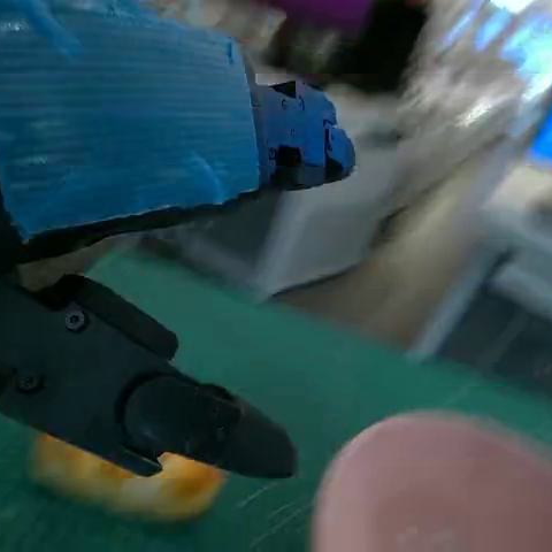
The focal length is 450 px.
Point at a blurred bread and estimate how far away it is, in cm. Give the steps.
Pixel: (124, 488)
Edge pixels: (32, 467), (217, 495)
Size in the image = sqrt((217 - 32)^2 + (495 - 467)^2) = 187 px
Physical size ≈ 10.2 cm
Distance = focal length * physical size / size in the image = 450 * 10.2 / 187 = 24.5 cm
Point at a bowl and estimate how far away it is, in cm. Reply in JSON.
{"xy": [475, 488], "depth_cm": 26.3}
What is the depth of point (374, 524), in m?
0.247
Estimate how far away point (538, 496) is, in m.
0.254
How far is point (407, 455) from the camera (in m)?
0.254
